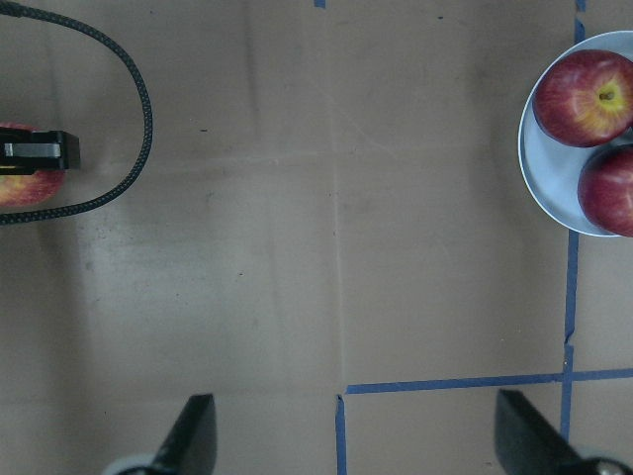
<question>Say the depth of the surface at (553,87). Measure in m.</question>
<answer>0.366 meters.</answer>
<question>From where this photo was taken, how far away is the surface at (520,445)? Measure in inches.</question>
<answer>5.0 inches.</answer>
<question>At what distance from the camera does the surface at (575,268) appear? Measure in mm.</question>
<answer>448 millimeters.</answer>
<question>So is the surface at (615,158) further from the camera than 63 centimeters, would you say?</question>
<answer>No.</answer>
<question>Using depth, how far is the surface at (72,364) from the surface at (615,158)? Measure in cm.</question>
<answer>53.9 centimeters.</answer>
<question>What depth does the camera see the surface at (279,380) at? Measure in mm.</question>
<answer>465 millimeters.</answer>
